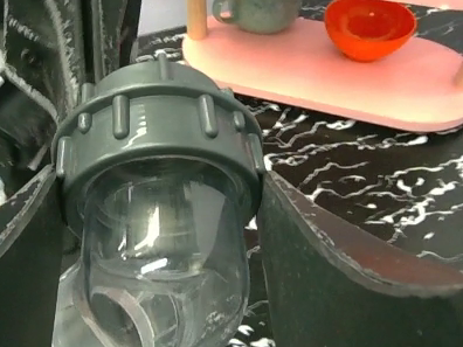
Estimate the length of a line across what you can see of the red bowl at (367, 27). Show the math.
Real size ≈ 10.5 cm
Opposite edges: (325, 25), (412, 36)
Size in the image = √((412 - 325)² + (36 - 25)²) = 88 px
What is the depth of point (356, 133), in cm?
56.0
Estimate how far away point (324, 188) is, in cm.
50.6
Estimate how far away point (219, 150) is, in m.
0.12
